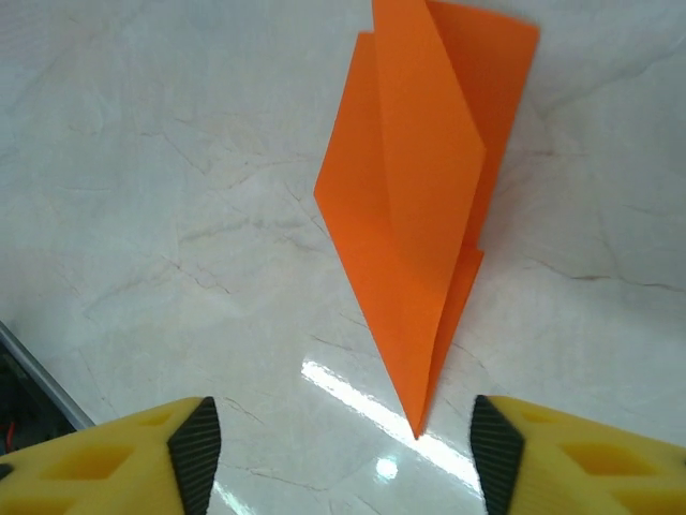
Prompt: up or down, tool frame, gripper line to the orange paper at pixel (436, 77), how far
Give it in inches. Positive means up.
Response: 2.5

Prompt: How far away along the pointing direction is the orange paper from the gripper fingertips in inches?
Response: 4.4

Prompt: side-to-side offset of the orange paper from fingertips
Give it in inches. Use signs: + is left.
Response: -1.4

